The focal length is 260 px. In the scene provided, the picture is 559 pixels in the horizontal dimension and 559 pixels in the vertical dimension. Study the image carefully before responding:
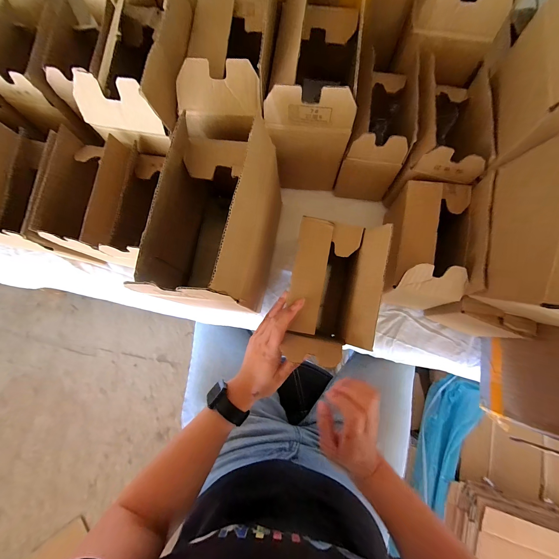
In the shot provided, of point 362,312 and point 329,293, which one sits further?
point 329,293

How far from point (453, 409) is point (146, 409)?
3.600 feet

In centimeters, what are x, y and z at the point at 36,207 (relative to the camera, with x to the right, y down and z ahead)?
(-35.1, -10.4, 37.0)

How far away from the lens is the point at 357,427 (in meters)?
0.275

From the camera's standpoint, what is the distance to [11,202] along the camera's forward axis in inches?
15.86

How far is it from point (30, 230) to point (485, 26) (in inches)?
28.73

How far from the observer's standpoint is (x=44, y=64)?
16.40 inches

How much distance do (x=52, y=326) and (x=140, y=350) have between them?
465 mm

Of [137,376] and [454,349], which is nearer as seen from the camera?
[454,349]

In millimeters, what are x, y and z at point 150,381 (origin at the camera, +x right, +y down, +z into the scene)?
(-536, 426, 1066)

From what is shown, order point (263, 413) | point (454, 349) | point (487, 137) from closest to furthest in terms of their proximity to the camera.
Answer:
point (487, 137)
point (454, 349)
point (263, 413)

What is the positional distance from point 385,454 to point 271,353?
1.187 feet

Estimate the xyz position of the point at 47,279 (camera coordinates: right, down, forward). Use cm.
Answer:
(-98.9, 0.1, 109.0)

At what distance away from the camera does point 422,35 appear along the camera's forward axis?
403 mm

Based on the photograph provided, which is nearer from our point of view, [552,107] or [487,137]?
[552,107]

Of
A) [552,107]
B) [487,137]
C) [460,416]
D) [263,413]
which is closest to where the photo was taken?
[552,107]

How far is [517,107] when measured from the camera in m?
0.330

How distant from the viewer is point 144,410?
106.8cm

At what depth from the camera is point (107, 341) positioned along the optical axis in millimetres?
1144

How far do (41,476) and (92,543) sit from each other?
3.760 ft

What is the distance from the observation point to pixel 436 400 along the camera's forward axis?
71.3 cm

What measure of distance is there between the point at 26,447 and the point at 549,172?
66.21 inches

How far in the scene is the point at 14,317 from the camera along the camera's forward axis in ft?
3.957
